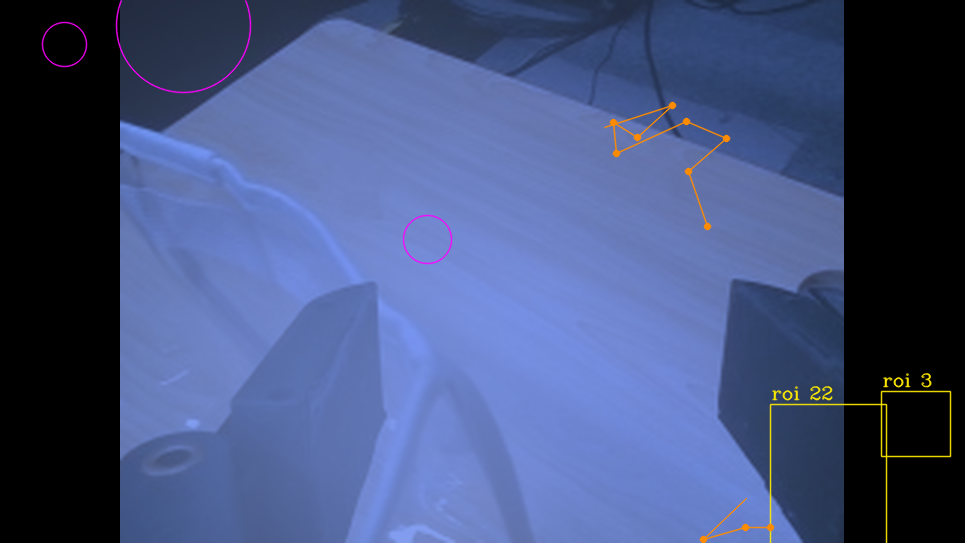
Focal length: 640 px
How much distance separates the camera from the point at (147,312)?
18 in or so.
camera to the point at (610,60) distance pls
Roughly 65 in.
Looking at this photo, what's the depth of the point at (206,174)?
Depth: 8 in.
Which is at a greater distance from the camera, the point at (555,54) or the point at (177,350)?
The point at (555,54) is more distant.
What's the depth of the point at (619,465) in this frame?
Maybe 13 in.
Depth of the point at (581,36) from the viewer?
Around 68 in.
